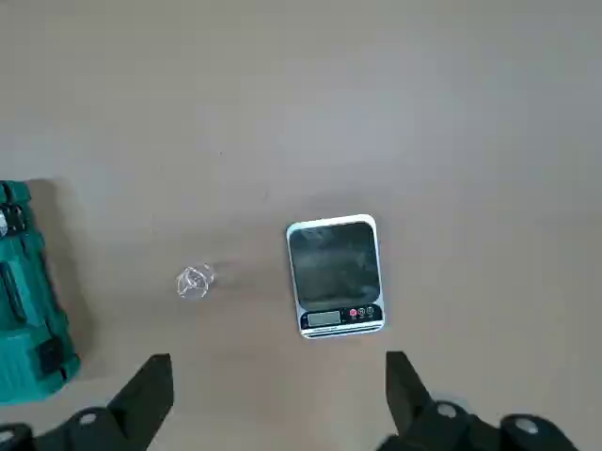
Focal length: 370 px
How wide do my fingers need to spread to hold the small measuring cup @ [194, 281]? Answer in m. Close to 0.061 meters.
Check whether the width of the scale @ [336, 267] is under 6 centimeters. No
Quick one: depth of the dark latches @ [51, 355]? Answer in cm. Its depth is about 57.7 centimeters.
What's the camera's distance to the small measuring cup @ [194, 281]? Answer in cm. Somewhere near 62.2 centimeters.
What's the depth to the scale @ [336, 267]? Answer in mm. Close to 596 millimeters.
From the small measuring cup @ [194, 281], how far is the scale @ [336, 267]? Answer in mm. About 243 millimeters, straight-line.
